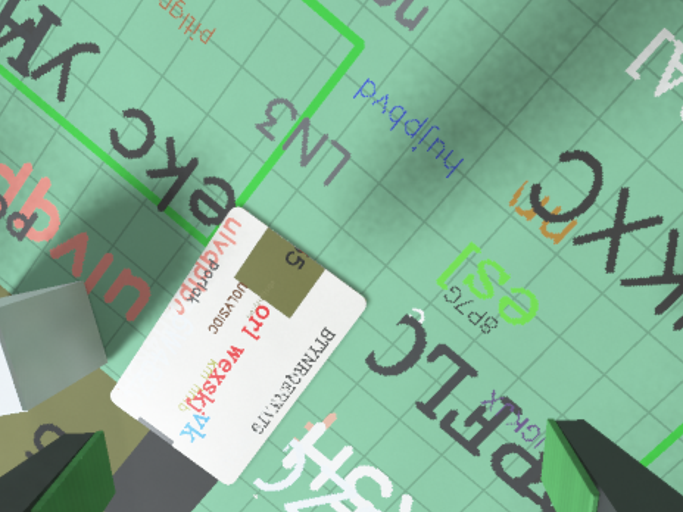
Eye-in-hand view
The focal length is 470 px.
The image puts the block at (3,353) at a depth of 5 inches.
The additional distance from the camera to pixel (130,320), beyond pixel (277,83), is 1 inch.
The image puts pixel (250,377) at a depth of 6 inches.
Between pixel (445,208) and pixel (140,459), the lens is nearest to pixel (445,208).
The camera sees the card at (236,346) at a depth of 6 inches.
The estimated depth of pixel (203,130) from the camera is 6 inches.
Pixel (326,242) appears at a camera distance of 6 inches.
